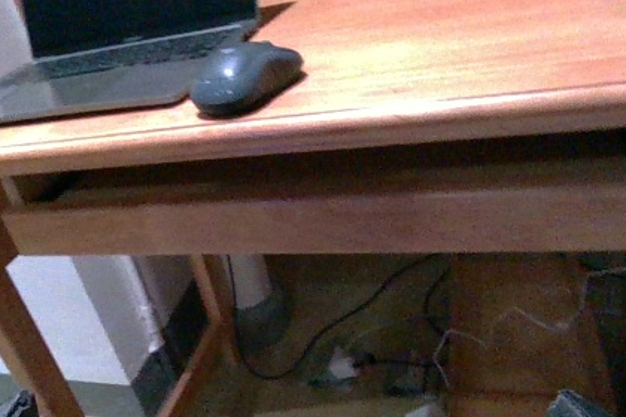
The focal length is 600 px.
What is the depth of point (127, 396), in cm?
122.7
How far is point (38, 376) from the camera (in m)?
0.74
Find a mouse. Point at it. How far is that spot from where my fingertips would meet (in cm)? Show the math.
Where the fingertips would meet: pixel (286, 415), depth ≈ 10.0 cm
Mouse: pixel (242, 75), depth ≈ 39.7 cm
Forward = object depth - fingertip depth = 39.7 - 10.0 = 29.7 cm
Right of the fingertips ≈ -0.7 cm
Down from the fingertips ≈ -16.1 cm
Distance = √(forward² + right² + down²) = √(29.7² + (-0.7)² + (-16.1)²) = 33.8 cm
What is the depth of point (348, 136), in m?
0.37
